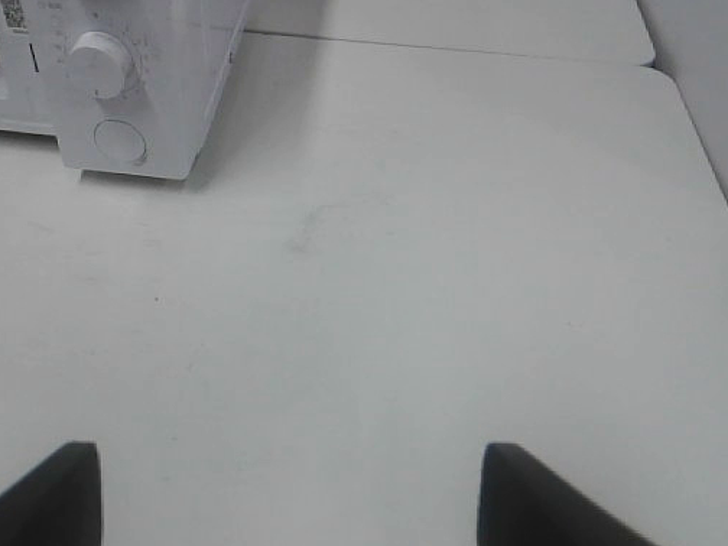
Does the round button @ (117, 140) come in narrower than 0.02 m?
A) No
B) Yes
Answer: A
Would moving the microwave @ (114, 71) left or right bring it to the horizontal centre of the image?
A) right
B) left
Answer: A
